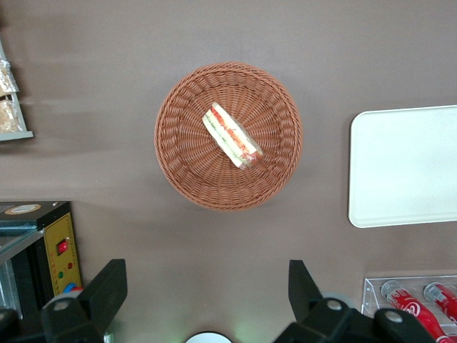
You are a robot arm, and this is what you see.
### How big a vertical shift, in the tool frame, aims the gripper at the sandwich? Measure in centimetres. Return JSON. Use signs: + is down.
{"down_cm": -6.4}

### Is the sandwich still farther away than 20 centimeters along the line the tool tip is pointing? Return JSON.
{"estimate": true}

### how far do I still have to push forward to be even with the round reddish-brown wicker basket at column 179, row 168
Measure in centimetres. Return JSON.
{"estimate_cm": 43.1}

